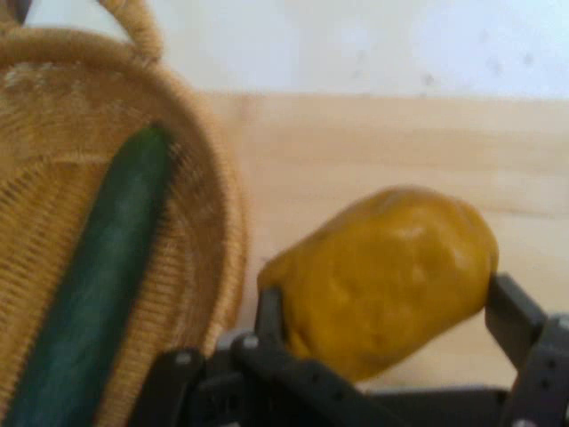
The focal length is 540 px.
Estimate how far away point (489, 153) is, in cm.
30.5
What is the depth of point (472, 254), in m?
0.160
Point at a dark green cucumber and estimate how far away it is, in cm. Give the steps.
Position in the image: (99, 285)
Opposite edges: (65, 271), (137, 297)
Apparent span = √((137 − 65)² + (297 − 271)²) = 77 px
Actual span ≈ 3.7 cm
Distance from the camera = focal length × actual span / apparent span = 540 × 3.7 / 77 = 25.9 cm
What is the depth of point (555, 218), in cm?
28.9
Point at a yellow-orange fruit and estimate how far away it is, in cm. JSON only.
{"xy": [382, 277], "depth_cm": 15.9}
